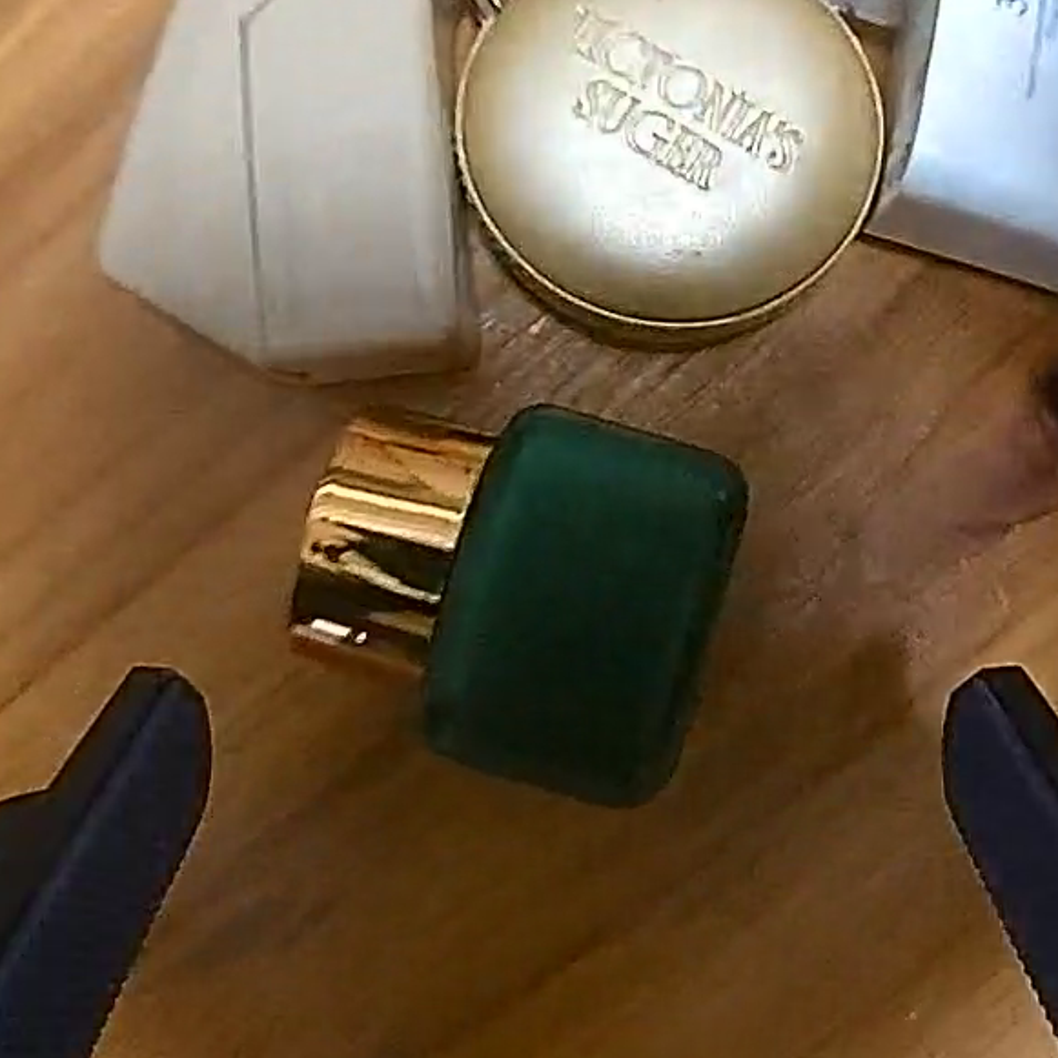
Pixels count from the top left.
how wide the small perfume bottle at x=547, y=570 is?
Answer: approx. 4cm
